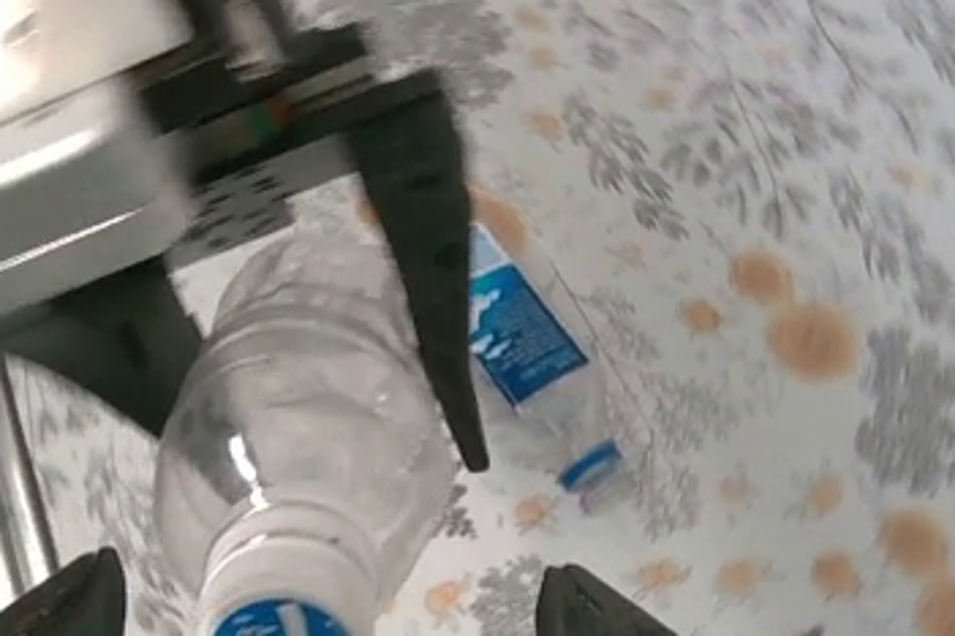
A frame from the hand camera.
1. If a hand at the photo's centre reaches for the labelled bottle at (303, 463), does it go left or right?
left
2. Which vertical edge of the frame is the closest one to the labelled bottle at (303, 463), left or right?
left
